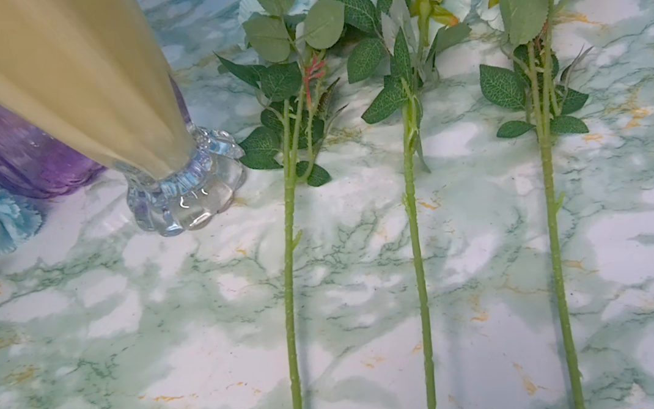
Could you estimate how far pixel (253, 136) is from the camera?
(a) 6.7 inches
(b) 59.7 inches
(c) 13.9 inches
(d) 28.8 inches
(c) 13.9 inches
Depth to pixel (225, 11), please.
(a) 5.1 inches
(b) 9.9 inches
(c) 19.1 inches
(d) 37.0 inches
(c) 19.1 inches
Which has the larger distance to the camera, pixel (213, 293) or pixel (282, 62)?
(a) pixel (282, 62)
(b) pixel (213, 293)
(a) pixel (282, 62)
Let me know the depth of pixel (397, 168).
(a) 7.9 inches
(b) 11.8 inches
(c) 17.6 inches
(b) 11.8 inches
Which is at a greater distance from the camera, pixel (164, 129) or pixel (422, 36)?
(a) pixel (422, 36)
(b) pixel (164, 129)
(a) pixel (422, 36)
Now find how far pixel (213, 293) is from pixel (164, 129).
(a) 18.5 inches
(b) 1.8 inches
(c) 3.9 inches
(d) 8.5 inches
(c) 3.9 inches
